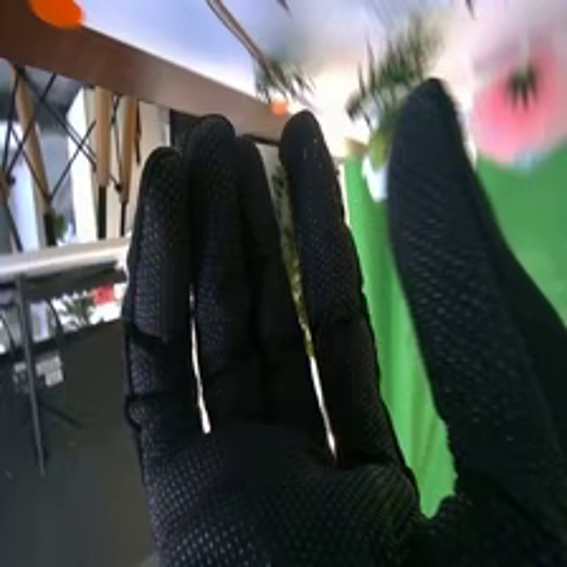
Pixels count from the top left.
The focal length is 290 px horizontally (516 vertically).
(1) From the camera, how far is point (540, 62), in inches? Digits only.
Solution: 6.3
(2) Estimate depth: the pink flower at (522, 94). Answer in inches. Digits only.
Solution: 6.4
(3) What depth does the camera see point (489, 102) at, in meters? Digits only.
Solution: 0.173
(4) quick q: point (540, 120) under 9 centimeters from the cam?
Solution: no
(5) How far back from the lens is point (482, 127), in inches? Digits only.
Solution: 6.9
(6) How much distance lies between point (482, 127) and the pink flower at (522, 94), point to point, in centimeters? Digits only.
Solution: 2.0
